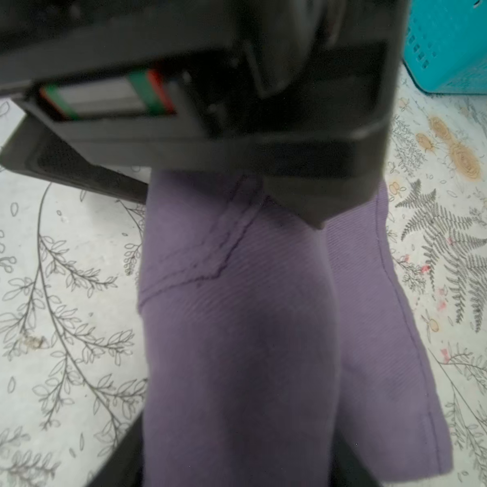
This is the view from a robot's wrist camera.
sideways move needed to align with the teal basket at (478, 46) in mm?
Right by 217 millimeters
In the robot's wrist image, does the tool tip move up or down to aim at the teal basket at (478, 46)?
Up
How far ahead, along the approach direction, is the teal basket at (478, 46) from the gripper fingers in mm?
230 millimeters
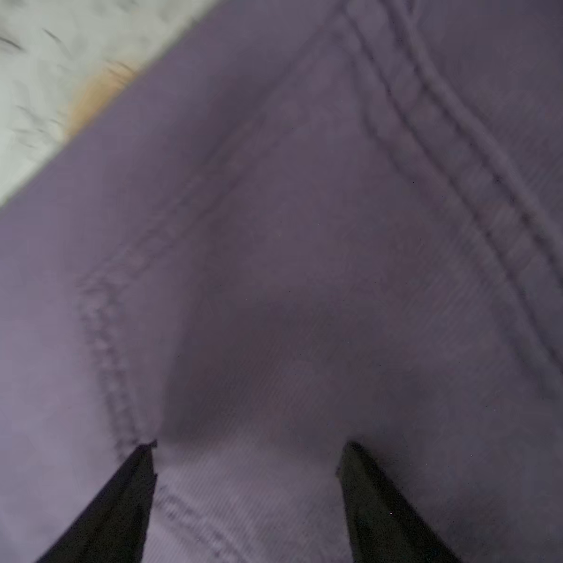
sideways move needed to align with the cloth at (294, 229) in mm?
Right by 13 millimeters
In the robot's wrist image, does the tool tip move up or down to aim at the cloth at (294, 229)?
Up
How far ahead, along the approach direction, is the cloth at (294, 229) from the gripper fingers in mm?
29 millimeters
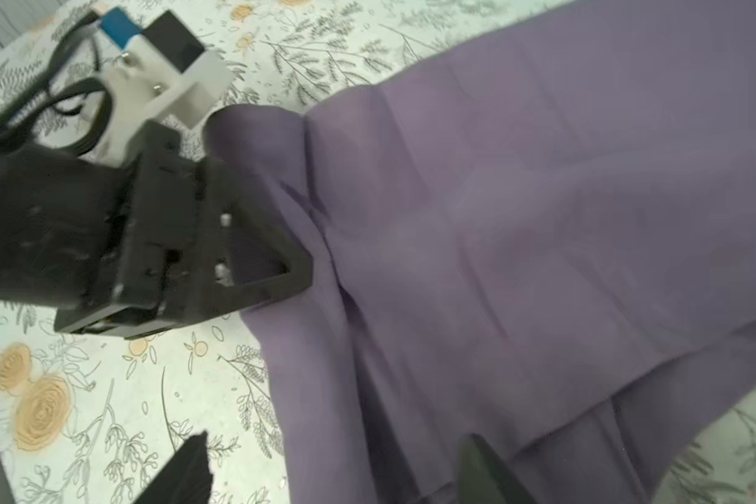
sideways move needed to align with the cloth at (629, 188) in mm?
Right by 146 millimeters
In the robot's wrist image, does the tool tip move up or down to aim at the cloth at (629, 188)?
Up
How far ahead, along the approach direction, is the cloth at (629, 188) from the gripper fingers in mm?
129 millimeters
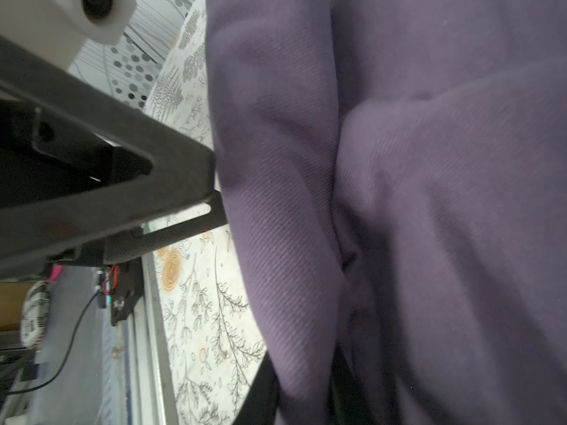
sideways move needed to align with the cloth at (430, 145) in mm?
Right by 44 millimeters
In the robot's wrist image, does the tool tip move up or down to aim at the cloth at (430, 145)?
Up
How far ahead, along the approach direction, is the cloth at (430, 145) from the gripper fingers in mm?
23 millimeters
